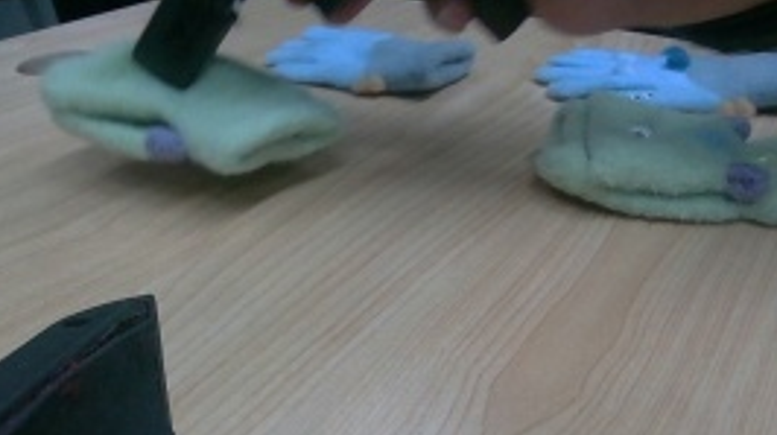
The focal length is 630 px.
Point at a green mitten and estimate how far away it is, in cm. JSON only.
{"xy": [243, 121], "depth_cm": 23.6}
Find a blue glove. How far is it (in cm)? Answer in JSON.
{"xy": [363, 59], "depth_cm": 36.4}
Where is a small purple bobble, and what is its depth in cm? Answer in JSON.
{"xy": [746, 176], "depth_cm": 23.2}
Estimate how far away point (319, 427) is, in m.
0.164
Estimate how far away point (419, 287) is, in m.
0.212
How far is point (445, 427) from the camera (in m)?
0.164
